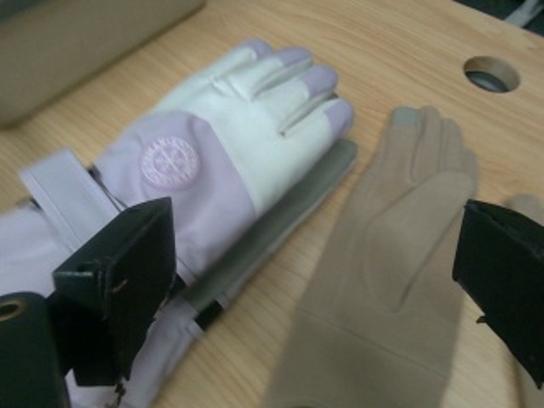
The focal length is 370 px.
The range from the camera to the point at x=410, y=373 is 20.1 cm.
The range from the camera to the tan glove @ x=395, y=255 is 23.7 cm.
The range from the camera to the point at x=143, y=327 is 7.8 cm.
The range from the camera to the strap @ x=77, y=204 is 17.2 cm.
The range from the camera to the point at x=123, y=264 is 6.9 cm.
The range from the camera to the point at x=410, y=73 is 32.8 cm.
